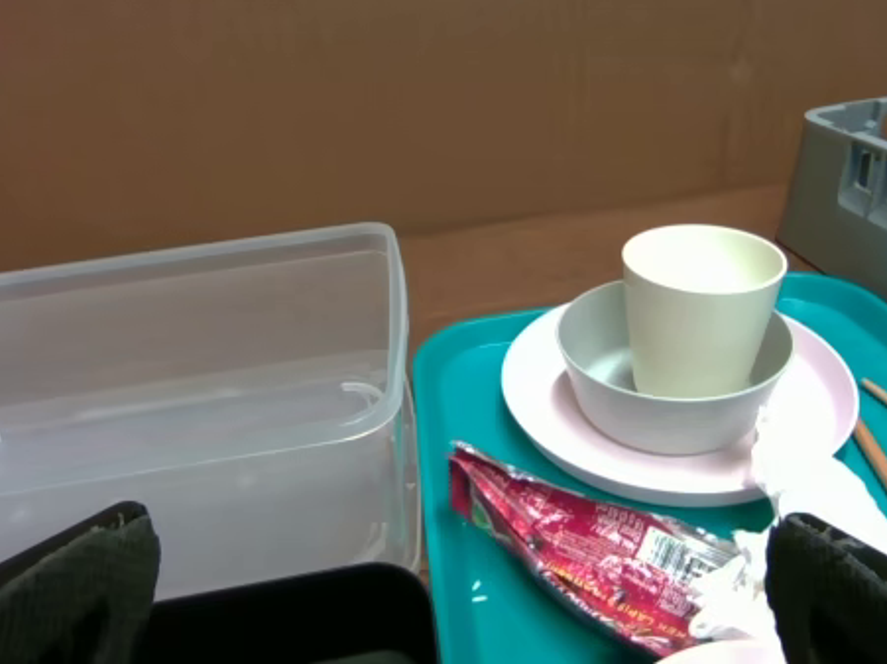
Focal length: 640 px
### If the red printed snack wrapper switched sides relative to the gripper, would it end up on the camera's right?
no

### Is the cup in the direction the gripper goes when it moves left in the camera image?
no

### Suppose two grippers wait at opposite side edges of the image. Which one, left or right, has the shorter reach to the white napkin at (811, 486)?
right

### Suppose the image is mirrored so that its top and bottom trade places. Is the cup then on the left or right side?
right

### To centre the white napkin at (811, 486) in the next shot, should the wrist yaw left or right?
right

